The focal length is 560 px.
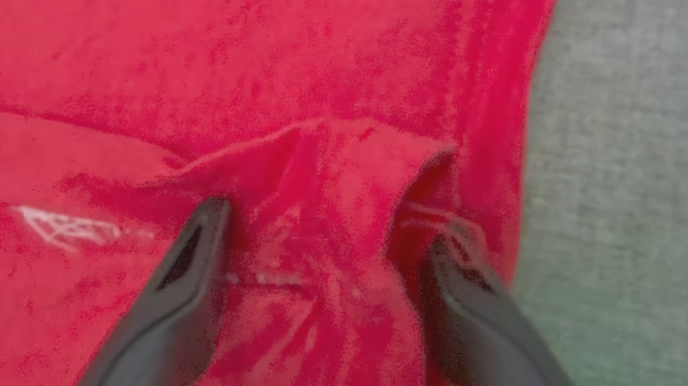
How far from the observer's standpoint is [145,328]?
7.7cm

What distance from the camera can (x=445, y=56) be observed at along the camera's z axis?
106 mm

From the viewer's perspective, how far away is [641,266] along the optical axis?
9.8 centimetres

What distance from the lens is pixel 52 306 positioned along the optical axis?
4.08 inches

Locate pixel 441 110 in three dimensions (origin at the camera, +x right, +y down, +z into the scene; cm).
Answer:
(1.8, -1.5, 10.4)

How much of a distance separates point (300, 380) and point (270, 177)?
36 mm

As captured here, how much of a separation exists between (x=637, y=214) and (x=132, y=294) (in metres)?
0.092

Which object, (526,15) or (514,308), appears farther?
(526,15)

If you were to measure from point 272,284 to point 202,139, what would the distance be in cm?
3.2

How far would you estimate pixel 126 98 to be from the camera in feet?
0.369

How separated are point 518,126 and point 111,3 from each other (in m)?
0.088

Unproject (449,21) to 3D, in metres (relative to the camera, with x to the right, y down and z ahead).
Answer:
(0.020, -0.033, 0.107)

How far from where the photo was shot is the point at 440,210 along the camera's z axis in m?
0.097

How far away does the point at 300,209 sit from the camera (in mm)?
100

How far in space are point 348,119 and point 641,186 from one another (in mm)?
53

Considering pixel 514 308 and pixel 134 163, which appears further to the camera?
pixel 134 163

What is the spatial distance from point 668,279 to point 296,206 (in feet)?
0.213

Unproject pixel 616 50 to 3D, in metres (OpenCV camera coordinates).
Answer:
(0.051, -0.027, 0.107)

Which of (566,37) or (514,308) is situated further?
(566,37)

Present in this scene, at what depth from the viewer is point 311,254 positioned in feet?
0.323

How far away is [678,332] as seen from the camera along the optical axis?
0.096m
